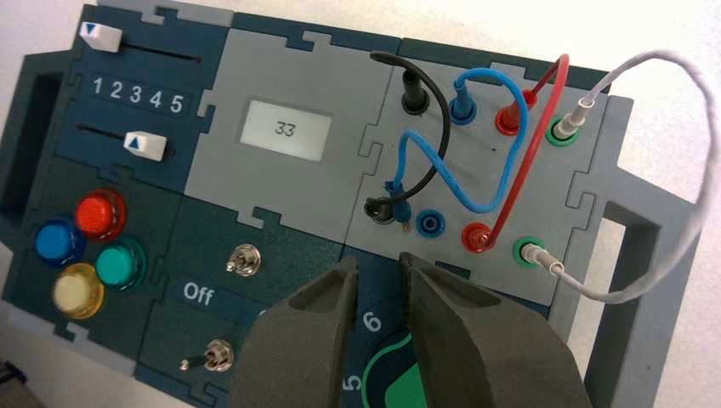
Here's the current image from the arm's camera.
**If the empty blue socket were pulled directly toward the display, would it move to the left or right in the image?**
left

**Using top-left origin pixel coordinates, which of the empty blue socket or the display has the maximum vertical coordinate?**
the empty blue socket

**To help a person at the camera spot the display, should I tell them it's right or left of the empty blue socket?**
left

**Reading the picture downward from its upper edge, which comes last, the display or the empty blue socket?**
the empty blue socket

